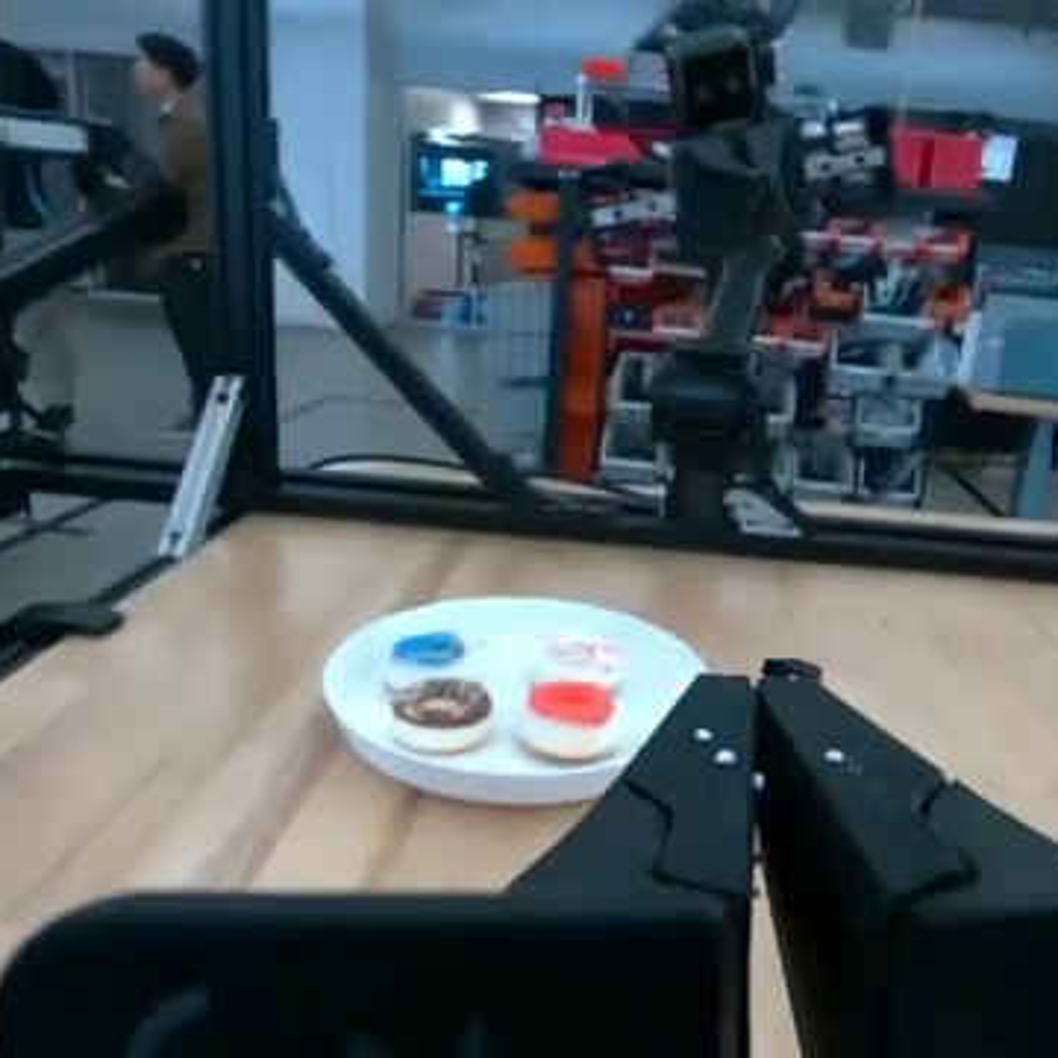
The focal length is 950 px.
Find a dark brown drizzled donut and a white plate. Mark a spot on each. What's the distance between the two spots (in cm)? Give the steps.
Dark brown drizzled donut: at (448, 703), depth ≈ 45.0 cm
White plate: at (498, 774), depth ≈ 39.8 cm
Gap across the image ≈ 3.8 cm
Depth gap = 45.0 - 39.8 = 5.2 cm
Straight-line distance = √(gap across the image² + depth gap²) = √(3.8² + 5.2²) = 6.4 cm
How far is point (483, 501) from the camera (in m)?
0.791
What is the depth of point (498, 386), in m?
2.914
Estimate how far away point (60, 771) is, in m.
0.405
